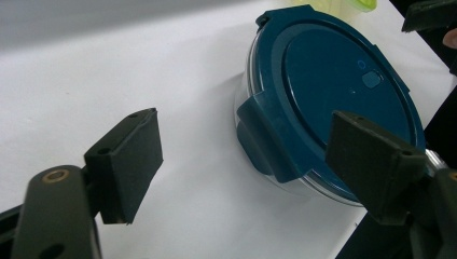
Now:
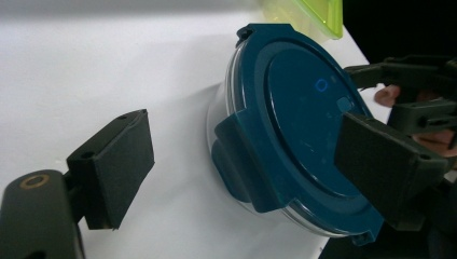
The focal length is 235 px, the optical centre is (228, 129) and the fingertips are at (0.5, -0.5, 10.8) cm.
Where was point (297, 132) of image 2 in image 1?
[317, 109]
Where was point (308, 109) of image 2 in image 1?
[329, 87]
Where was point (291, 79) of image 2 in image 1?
[311, 59]
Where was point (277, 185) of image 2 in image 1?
[294, 157]
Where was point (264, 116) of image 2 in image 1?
[282, 95]
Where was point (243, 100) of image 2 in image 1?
[260, 84]
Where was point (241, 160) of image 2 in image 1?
[263, 136]
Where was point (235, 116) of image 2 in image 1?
[253, 98]
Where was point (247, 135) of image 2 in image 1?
[265, 115]
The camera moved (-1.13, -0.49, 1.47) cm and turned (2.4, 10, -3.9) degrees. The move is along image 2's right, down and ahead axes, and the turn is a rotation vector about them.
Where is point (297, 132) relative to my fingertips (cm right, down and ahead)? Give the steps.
Match in image 1: (317, 109)
Lens distortion: small
Corrected for the turn = (317, 109) rotated by (-2.4, -10, 3.9) degrees = (273, 124)
Shift in x = 273 − 297 = -24 px
Pixels from centre = 273 − 228 = 45 px
Depth = (focal length × move right − pixels from centre × move ahead) / shift = (235 × (-1.13) − 45 × 1.47) / (-24) = (-265.55 − 66.15) / (-24) = -331.7 / (-24) = 13.8 cm
Right of the camera = (x − centre x) × depth / focal length = (297 − 228) × 13.8 / 235 = 4.1 cm
Down from the camera = (y − centre y) × depth / focal length = (132 − 129) × 13.8 / 235 = 0.2 cm
Offset = (right, down, depth) − fingertips = (4.1, 0.2, 13.8) − (0.5, -0.5, 10.8) = (3.6, 0.7, 3.0) cm
Between the fingers? no
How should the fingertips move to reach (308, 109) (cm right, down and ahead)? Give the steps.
Match in image 1: (329, 87)
Lens distortion: small
Corrected for the turn = (329, 87) rotated by (-2.4, -10, 3.9) degrees = (285, 104)
Shift in x = 285 − 308 = -23 px
Pixels from centre = 285 − 228 = 57 px
Depth = (focal length × move right − pixels from centre × move ahead) / shift = (235 × (-1.13) − 57 × 1.47) / (-23) = (-265.55 − 83.79) / (-23) = -349.34 / (-23) = 15.2 cm
Right of the camera = (x − centre x) × depth / focal length = (308 − 228) × 15.2 / 235 = 5.2 cm
Down from the camera = (y − centre y) × depth / focal length = (109 − 129) × 15.2 / 235 = -1.3 cm
Offset = (right, down, depth) − fingertips = (5.2, -1.3, 15.2) − (0.5, -0.5, 10.8) = (4.7, -0.8, 4.4) cm
Between the fingers? no
